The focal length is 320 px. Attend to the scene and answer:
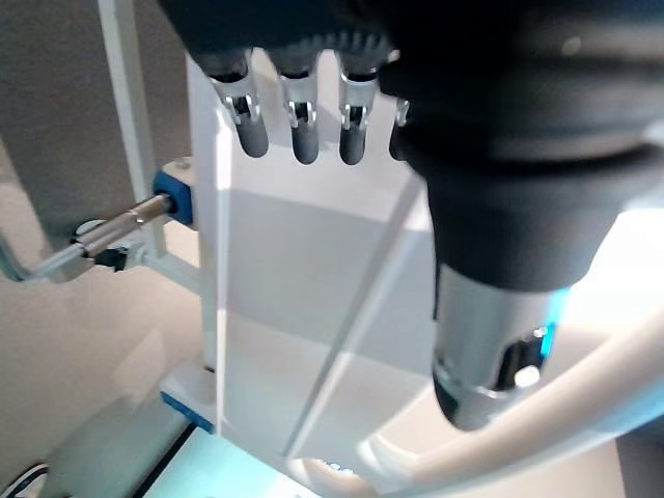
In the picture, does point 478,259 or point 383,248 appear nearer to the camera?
point 478,259

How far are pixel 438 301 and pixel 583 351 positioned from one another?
173 mm

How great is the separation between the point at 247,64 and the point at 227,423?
0.471 m

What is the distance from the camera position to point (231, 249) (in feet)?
0.796

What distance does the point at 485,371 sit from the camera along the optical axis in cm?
8.1

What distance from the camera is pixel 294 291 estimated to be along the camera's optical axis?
0.238 metres

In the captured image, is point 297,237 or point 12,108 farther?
point 12,108

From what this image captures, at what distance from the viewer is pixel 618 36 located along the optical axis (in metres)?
0.040

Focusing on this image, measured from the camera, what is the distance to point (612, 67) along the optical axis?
42 millimetres

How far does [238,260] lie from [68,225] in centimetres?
53.0

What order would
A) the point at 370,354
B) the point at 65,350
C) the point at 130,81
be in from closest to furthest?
the point at 370,354 < the point at 130,81 < the point at 65,350

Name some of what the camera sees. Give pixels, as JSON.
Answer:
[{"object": "blue bracket", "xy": [171, 202]}, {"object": "white bed panel", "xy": [302, 312]}]

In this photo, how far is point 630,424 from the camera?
16.7cm

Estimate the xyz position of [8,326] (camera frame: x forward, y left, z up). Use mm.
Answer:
(573, 589, -107)

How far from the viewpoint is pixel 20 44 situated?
41.2 cm

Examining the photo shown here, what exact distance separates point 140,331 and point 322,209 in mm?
915

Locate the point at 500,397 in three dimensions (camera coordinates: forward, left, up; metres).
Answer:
(0.085, -0.043, -0.035)

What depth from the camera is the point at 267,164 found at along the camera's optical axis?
0.191 metres
